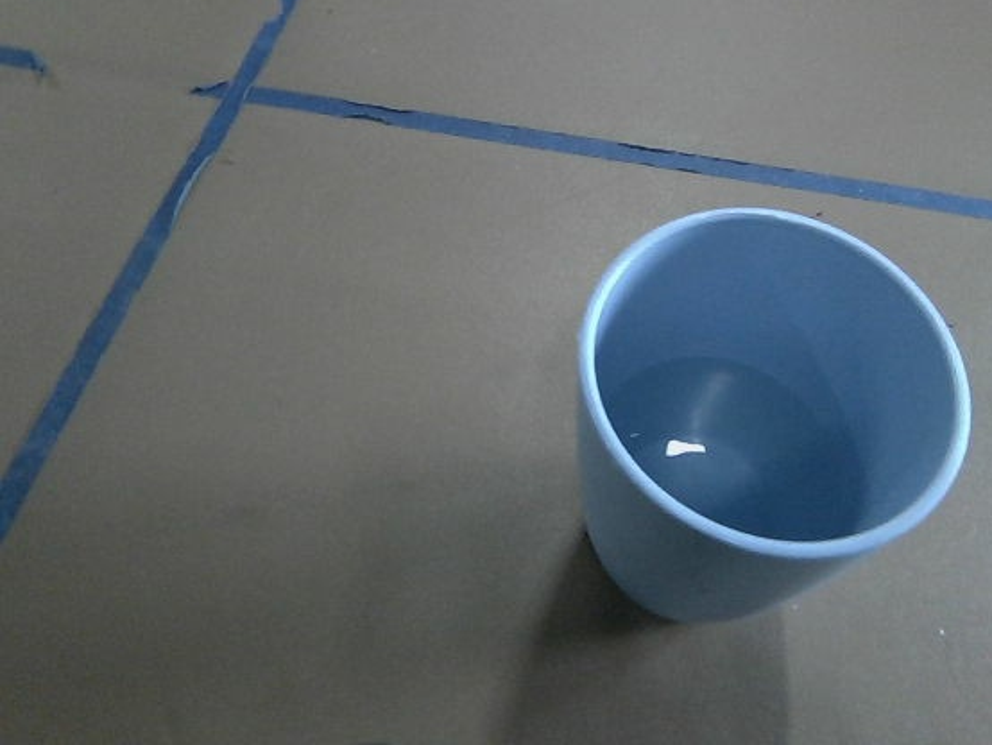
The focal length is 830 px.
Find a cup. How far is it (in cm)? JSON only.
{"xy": [774, 427], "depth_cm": 23.4}
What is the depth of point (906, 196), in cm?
33.2
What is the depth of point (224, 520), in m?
0.244
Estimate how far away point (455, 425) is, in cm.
26.6
